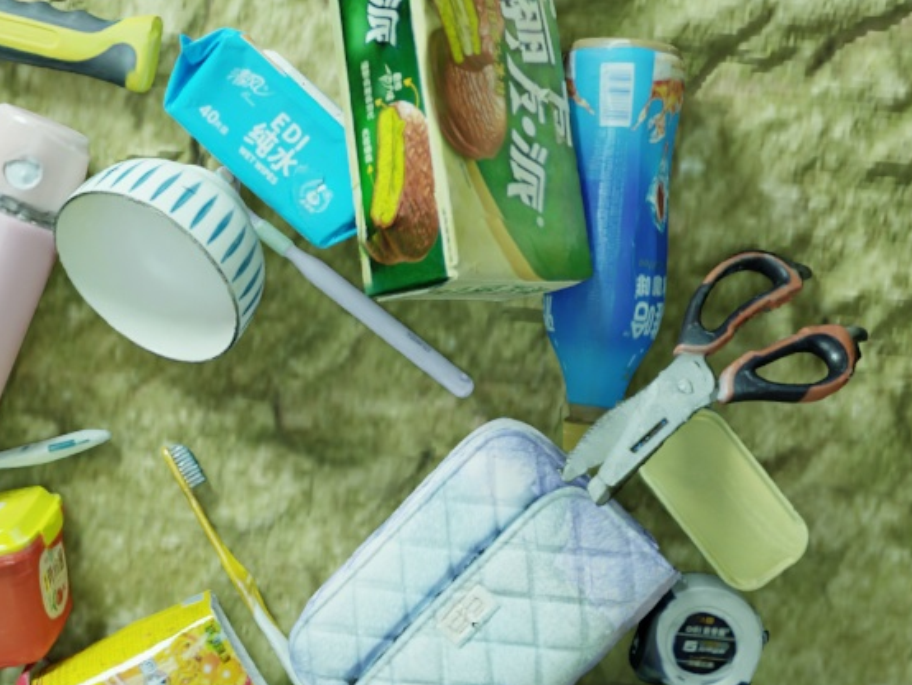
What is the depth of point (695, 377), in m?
0.751
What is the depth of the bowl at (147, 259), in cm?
81.3
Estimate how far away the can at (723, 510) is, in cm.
80.3
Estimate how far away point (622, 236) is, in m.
0.772
